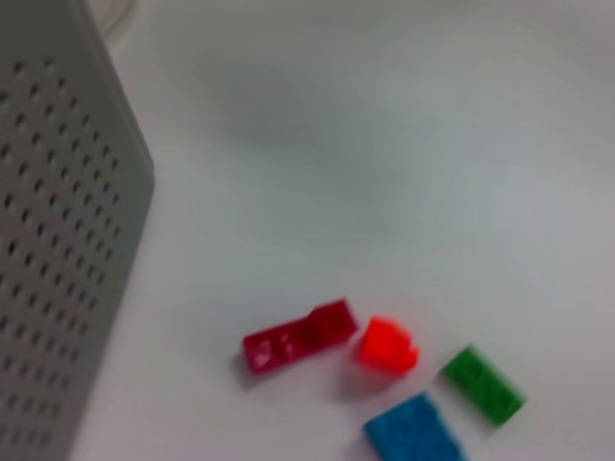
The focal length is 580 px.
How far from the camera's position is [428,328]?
257mm

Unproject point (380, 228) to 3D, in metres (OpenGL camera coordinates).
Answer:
(0.037, 0.003, -0.276)

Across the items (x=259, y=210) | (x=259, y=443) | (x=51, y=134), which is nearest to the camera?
(x=51, y=134)

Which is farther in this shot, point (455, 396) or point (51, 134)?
point (455, 396)

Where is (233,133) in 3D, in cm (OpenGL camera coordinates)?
(-3.4, 5.2, -29.7)

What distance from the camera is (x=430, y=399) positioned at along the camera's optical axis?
0.246 meters

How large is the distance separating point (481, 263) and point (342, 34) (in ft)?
0.476

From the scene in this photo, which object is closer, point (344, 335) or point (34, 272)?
point (34, 272)

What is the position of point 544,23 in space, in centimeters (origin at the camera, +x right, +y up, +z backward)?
(13.0, 11.3, -31.7)

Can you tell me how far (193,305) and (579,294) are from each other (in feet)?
0.563

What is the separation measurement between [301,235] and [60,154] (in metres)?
0.120

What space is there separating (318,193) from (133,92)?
113 mm

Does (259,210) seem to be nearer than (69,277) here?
No

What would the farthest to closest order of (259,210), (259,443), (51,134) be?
(259,210) → (259,443) → (51,134)

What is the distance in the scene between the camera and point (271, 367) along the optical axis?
0.805ft

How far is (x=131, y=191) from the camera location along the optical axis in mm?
248

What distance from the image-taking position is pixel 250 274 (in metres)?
0.269

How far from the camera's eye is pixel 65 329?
0.209 m

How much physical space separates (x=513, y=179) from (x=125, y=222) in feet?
0.593

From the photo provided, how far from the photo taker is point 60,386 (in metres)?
0.212

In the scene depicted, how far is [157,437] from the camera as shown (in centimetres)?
24.5

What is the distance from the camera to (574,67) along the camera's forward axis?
306 millimetres

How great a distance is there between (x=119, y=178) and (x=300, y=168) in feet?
0.297
